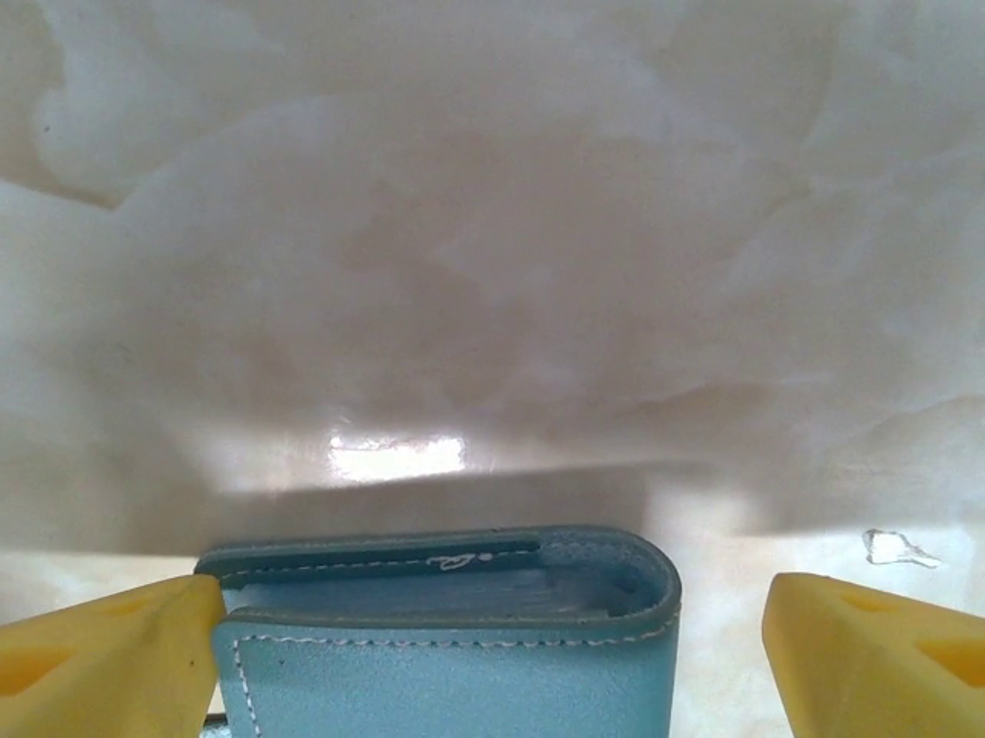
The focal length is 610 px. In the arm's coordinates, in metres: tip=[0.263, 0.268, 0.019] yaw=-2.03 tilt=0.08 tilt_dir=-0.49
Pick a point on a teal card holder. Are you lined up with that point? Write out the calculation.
Teal card holder: pixel (448, 654)
Going straight down, the gripper lands at: (496, 604)
Gap right in the picture ≈ -0.007 m
Gap up in the picture ≈ -0.002 m
Picture right, in the arm's axes = (cos(yaw), sin(yaw)) = (cos(-2.03), sin(-2.03)) = (-0.443, -0.896)
Picture up, in the arm's axes = (-sin(yaw), cos(yaw)) = (0.896, -0.443)
Move = gap right · picture right + gap up · picture up = -0.007 · (-0.443, -0.896) + (-0.002) · (0.896, -0.443) = (0.001, 0.007) m
Target = tip + move = (0.263, 0.268) + (0.001, 0.007) = (0.264, 0.275) m
Distance to move = √(0.001² + 0.007²) = 0.007 m
Lined up (within 0.02 m)? 0.007 < 0.02, so yes
